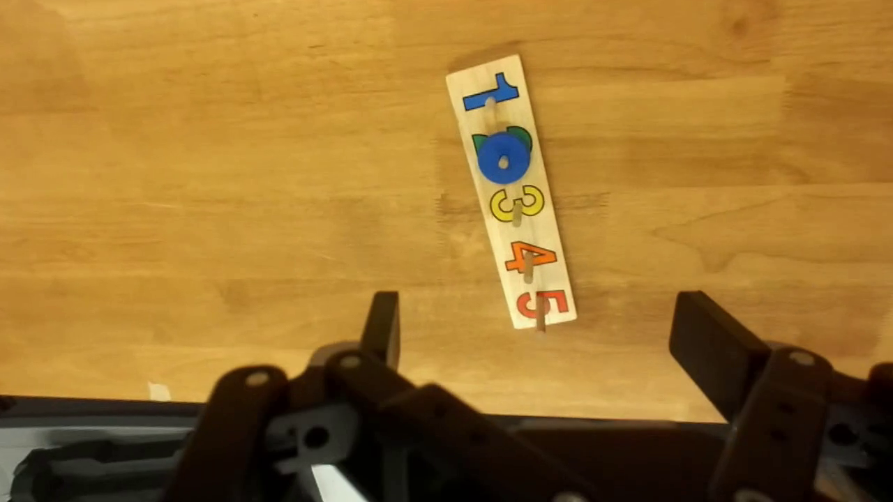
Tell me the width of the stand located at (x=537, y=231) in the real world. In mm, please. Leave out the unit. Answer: 54
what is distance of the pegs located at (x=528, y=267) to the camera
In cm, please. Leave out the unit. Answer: 41.6
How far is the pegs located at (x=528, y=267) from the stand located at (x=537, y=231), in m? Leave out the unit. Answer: 0.031
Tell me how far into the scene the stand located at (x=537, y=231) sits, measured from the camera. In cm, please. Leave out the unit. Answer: 40.6
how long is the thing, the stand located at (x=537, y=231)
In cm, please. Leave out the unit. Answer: 19.7
